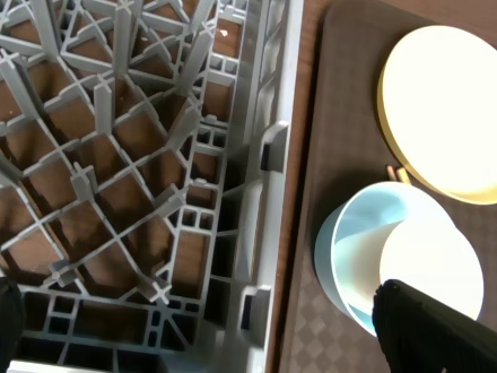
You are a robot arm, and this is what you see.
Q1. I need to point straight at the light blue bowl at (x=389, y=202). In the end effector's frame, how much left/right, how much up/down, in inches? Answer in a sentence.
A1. The alignment correction needed for the light blue bowl at (x=389, y=202) in the gripper's frame is 6.4 inches right and 3.4 inches down.

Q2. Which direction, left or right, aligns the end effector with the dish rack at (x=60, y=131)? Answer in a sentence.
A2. To grasp the dish rack, the jaws have to slide left.

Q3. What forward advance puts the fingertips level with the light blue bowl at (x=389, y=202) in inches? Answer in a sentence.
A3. Depth-wise, along the approach, the light blue bowl lies in front of the fingers by 7.5 inches.

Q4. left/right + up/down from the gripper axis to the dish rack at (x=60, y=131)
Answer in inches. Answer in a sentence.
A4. The alignment correction needed for the dish rack at (x=60, y=131) in the tool frame is 4.1 inches left and 1.0 inches down.

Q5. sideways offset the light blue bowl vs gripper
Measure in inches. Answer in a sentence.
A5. The off-center distance of the light blue bowl from the gripper centerline is 6.4 inches right.

